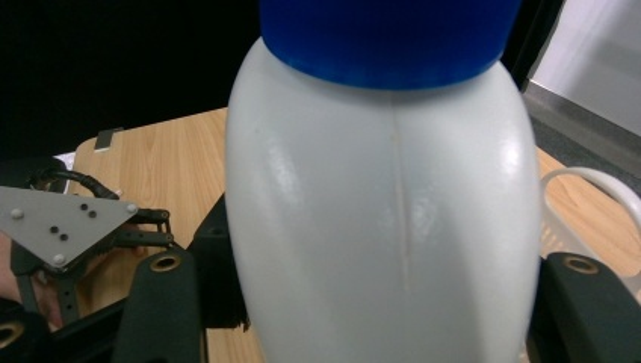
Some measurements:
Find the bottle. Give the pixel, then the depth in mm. x=378, y=227, 57 millimeters
